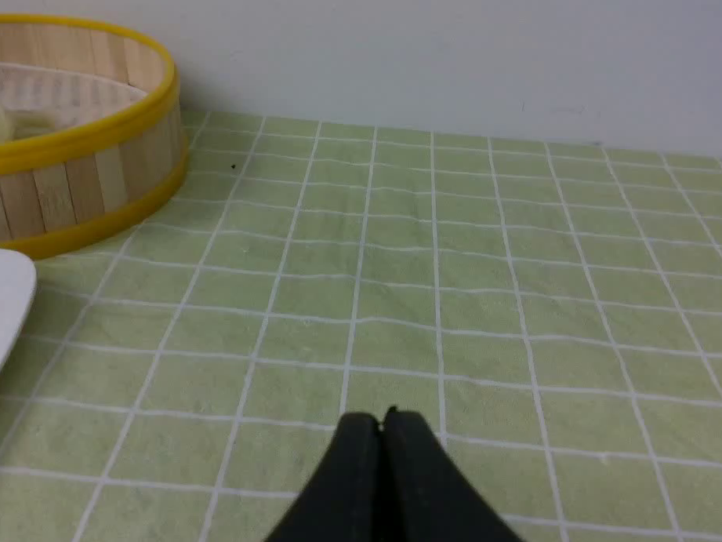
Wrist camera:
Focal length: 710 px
From the lens, the spot at pixel x=130, y=509 is about twenty-seven centimetres away.
The estimated depth of the spot at pixel x=408, y=335 from the camera is thirty-seven centimetres.
In this image, the depth of the spot at pixel x=607, y=364 is roughly thirty-seven centimetres.
Checking the spot at pixel x=306, y=311 against the spot at pixel x=396, y=28, the one with less depth is the spot at pixel x=306, y=311.
In this image, the depth of the spot at pixel x=343, y=351 is roughly thirty-six centimetres.
The estimated depth of the spot at pixel x=424, y=358 from the camera is thirty-six centimetres.
In the real scene, the spot at pixel x=408, y=335 and the spot at pixel x=306, y=311 are separated by six centimetres, point to point.
